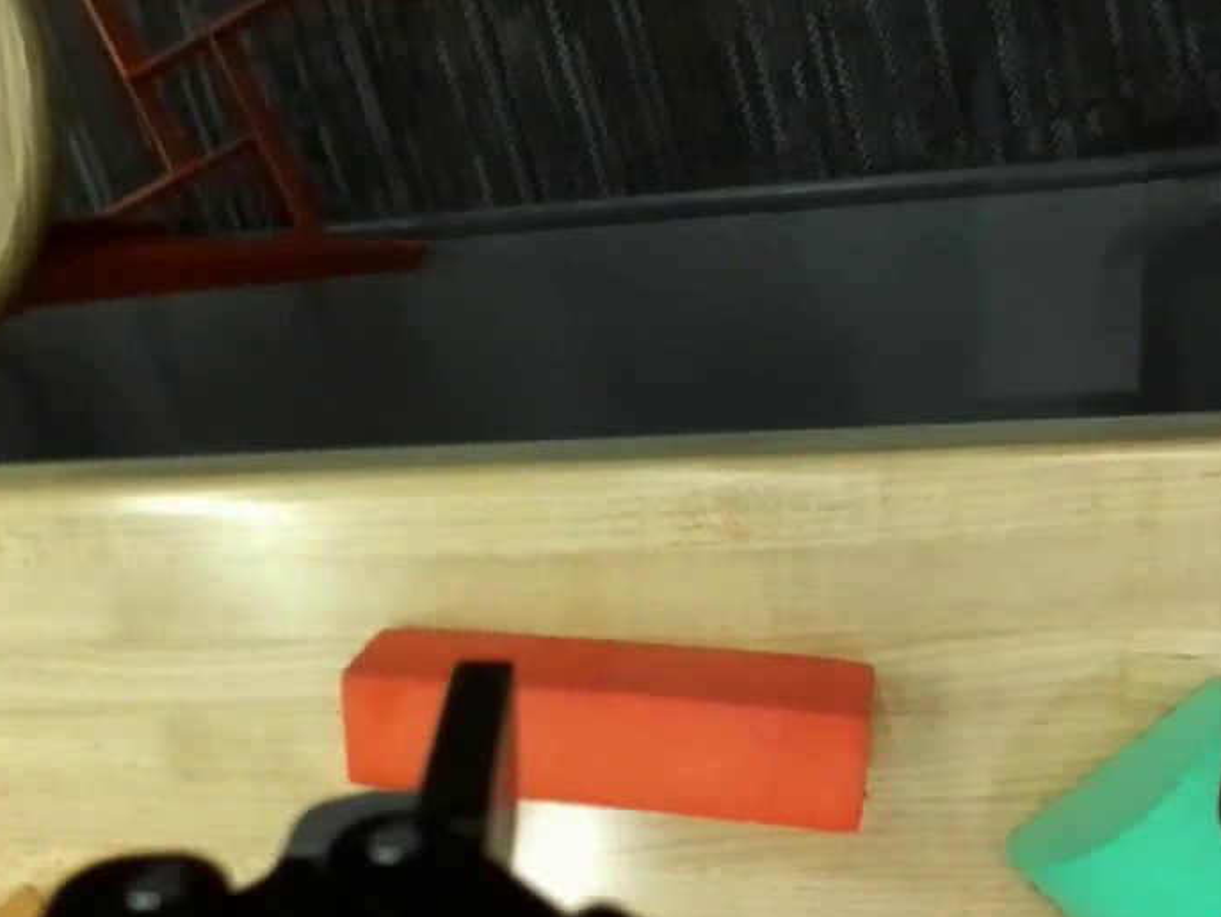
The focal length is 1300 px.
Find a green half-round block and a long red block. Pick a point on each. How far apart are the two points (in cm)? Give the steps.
Green half-round block: pixel (1122, 850), depth: about 34.4 cm
Long red block: pixel (663, 730), depth: about 36.2 cm
Offset across the image: about 12.4 cm
Depth offset = 36.2 - 34.4 = 1.8 cm
Straight-line distance = sqrt(offset across the image^2 + depth offset^2) = sqrt(12.4^2 + 1.8^2) = 12.5 cm
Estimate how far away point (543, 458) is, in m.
0.395
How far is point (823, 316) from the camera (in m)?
1.370
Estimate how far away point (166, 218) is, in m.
1.489
